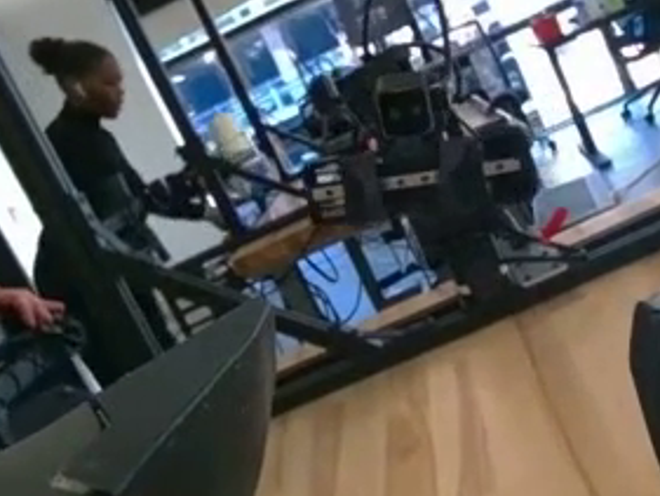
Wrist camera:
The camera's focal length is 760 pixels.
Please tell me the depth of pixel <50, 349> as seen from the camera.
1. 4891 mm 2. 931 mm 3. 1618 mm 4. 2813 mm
2.

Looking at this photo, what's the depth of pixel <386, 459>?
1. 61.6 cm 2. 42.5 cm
1.

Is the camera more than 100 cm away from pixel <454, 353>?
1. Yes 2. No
2.

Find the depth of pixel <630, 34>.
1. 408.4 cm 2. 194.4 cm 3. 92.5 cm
1.

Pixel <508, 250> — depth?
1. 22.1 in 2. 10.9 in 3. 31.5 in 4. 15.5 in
3.

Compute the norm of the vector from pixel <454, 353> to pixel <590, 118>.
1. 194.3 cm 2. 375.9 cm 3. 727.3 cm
2.

